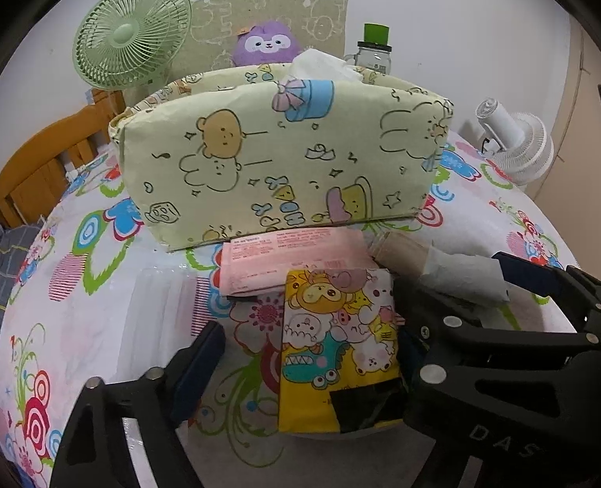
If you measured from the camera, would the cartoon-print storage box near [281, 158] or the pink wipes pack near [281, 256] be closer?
The cartoon-print storage box.
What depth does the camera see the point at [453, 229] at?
17.2 cm.
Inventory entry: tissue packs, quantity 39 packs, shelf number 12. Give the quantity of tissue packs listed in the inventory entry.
The listed quantity is 39 packs.
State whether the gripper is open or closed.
The gripper is open
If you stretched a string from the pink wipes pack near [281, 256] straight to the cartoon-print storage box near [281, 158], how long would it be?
5.6 cm.
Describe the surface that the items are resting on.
A table with a floral-patterned cloth
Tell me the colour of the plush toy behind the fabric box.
The plush toy is purple.
